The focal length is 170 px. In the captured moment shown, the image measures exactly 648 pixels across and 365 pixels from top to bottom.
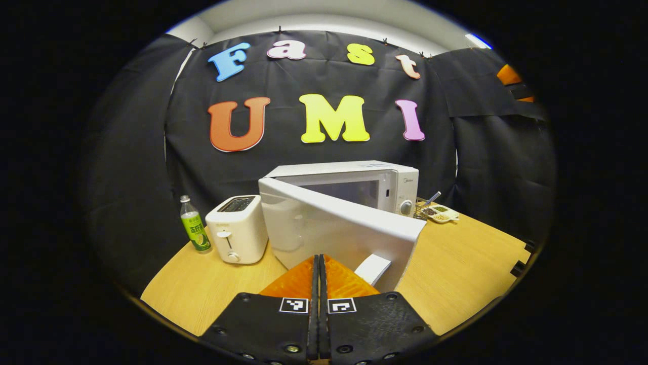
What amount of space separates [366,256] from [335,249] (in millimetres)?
41

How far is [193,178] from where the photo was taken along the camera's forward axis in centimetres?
56.3

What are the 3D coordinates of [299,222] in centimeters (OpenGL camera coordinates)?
(-3.1, -5.5, -20.6)

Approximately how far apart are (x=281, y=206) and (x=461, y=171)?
112.4cm

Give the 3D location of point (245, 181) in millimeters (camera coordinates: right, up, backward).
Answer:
(-339, 17, -642)

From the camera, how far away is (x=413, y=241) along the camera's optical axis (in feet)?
0.322

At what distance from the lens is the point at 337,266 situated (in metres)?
0.116

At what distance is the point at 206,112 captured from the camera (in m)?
0.534

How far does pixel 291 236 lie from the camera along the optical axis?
237 mm

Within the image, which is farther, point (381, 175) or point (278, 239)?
point (381, 175)

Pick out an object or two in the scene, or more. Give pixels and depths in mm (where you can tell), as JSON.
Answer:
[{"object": "small dish", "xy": [441, 213], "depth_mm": 526}, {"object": "wooden table", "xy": [455, 274]}, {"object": "green-labelled bottle", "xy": [194, 231], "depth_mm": 327}, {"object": "white microwave", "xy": [350, 177], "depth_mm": 364}, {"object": "white handle", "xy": [372, 268], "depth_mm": 112}, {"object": "white toaster", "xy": [237, 228], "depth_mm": 309}]

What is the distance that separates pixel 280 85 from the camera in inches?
24.31

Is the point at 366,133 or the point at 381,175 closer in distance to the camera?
the point at 381,175

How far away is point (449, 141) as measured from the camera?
792 mm

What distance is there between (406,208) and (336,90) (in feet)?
2.275

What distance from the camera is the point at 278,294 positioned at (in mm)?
76

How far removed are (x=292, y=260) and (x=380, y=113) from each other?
84.5 cm
